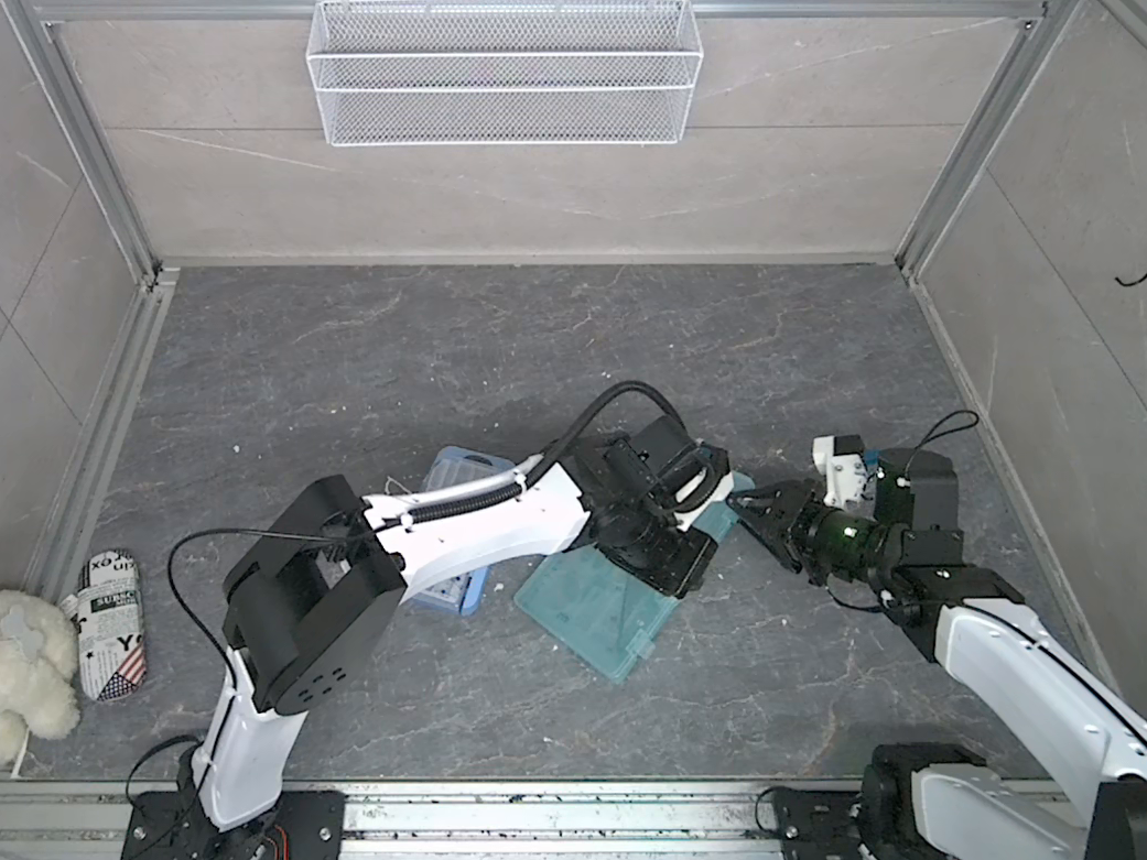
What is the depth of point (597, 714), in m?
0.82
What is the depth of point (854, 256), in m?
1.26
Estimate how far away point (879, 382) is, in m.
1.09
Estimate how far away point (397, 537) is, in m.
0.51
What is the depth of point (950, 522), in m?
0.67
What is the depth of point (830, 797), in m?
0.77
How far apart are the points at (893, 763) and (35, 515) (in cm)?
96.4
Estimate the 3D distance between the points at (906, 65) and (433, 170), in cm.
63.4
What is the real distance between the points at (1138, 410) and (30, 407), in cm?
126.2
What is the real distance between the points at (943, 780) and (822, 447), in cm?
30.8
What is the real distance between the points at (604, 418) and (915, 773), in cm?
37.5
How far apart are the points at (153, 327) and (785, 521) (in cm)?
90.2
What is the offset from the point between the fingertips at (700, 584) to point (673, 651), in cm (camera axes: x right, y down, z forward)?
-1.8, 8.5, 4.1
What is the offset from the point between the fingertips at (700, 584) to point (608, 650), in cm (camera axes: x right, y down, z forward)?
-9.7, 5.9, -2.2
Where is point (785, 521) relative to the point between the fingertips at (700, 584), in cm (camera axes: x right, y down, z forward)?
6.0, -8.2, -7.2
